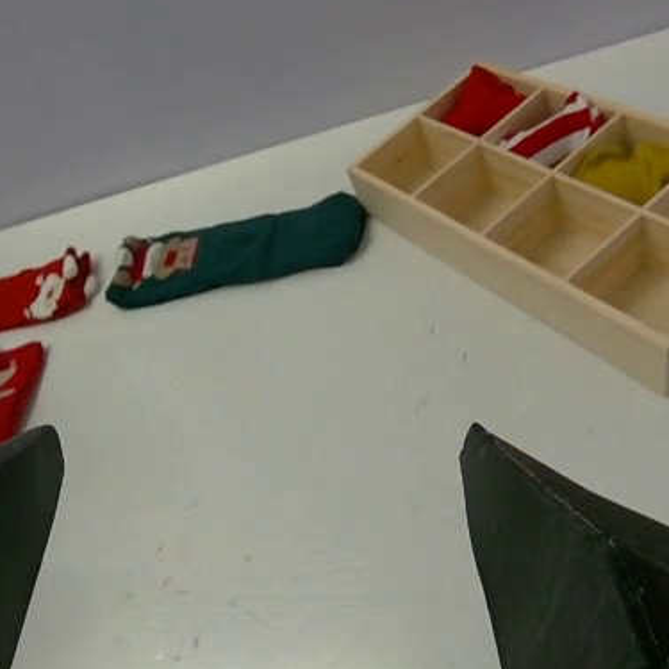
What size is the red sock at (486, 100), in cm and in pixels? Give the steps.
True size ~ 5.3 cm
Opposite edges: (469, 130), (500, 78)
Size in pixels = sqrt((500 - 469)**2 + (130 - 78)**2) = 61 px
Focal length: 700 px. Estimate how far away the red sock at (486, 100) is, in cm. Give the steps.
Distance = focal length * true size / size in pixels = 700 * 5.3 / 61 = 60.8 cm
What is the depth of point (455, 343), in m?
0.523
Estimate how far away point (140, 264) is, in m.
0.704
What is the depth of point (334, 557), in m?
0.461
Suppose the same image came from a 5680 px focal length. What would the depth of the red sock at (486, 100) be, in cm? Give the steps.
Distance = focal length * true size / size in pixels = 5680 * 5.3 / 61 = 493.5 cm
